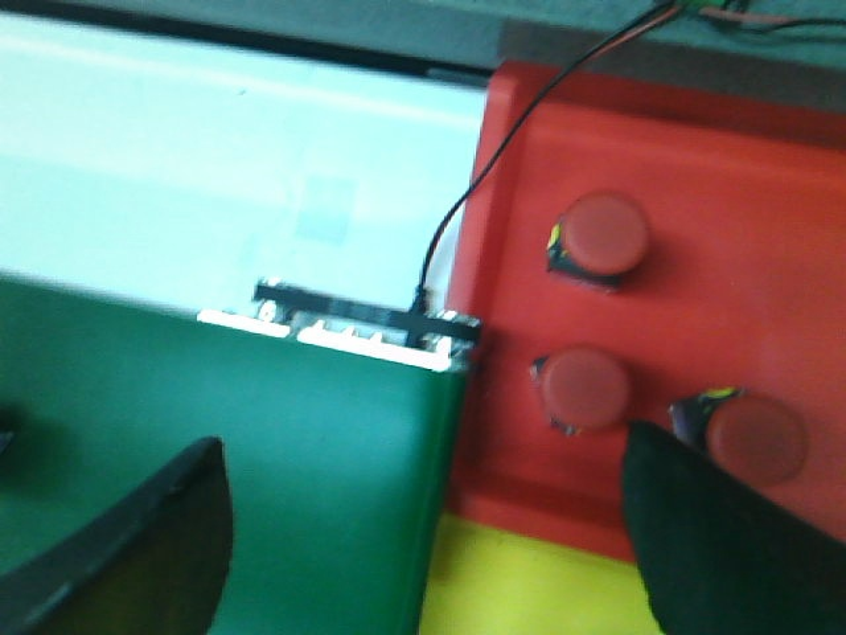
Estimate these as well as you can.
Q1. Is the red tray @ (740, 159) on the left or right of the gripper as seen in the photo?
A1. Right

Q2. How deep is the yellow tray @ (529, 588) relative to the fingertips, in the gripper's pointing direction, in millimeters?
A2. 165 millimeters

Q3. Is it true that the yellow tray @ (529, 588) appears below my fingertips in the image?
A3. Yes

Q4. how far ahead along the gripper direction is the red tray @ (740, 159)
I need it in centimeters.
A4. 25.9 centimeters

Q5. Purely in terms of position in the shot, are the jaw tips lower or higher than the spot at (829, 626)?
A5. Higher

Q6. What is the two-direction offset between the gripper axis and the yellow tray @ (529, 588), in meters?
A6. 0.052 meters right, 0.183 meters down

